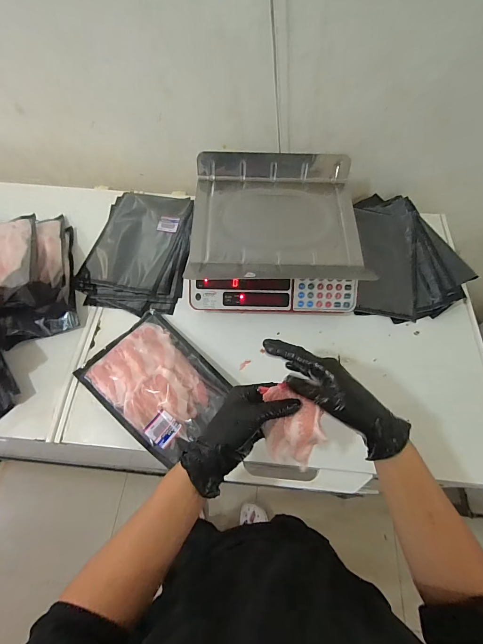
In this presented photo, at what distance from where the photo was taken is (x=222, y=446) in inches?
14.98

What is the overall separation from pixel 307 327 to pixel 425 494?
0.377m

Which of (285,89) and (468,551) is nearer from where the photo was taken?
(468,551)

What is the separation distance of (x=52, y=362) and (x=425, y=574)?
0.686 m

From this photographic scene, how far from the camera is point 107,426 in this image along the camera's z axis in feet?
1.875

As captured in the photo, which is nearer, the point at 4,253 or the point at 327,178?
the point at 4,253

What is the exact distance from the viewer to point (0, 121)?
2.768 ft

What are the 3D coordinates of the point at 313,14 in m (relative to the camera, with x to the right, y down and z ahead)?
(0.130, -0.552, 0.577)

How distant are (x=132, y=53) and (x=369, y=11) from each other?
47.3 centimetres

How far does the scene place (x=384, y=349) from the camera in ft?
2.181

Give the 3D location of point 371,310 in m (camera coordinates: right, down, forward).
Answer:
(0.286, -0.025, 0.706)

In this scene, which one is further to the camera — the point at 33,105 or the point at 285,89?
the point at 33,105

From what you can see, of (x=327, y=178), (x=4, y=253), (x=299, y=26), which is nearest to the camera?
(x=299, y=26)

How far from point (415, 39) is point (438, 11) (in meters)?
0.046

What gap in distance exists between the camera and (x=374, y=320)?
2.285 feet

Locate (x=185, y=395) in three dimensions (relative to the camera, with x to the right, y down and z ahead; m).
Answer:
(-0.105, 0.137, 0.599)

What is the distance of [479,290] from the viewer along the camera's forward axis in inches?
43.26

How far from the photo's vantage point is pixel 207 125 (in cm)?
78.8

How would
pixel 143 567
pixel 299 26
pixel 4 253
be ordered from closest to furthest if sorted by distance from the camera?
pixel 143 567, pixel 299 26, pixel 4 253

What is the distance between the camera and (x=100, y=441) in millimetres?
562

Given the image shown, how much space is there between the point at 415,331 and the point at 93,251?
76.4cm

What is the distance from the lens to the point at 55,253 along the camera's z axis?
0.707m

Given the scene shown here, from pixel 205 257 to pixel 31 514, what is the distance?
152.8 cm
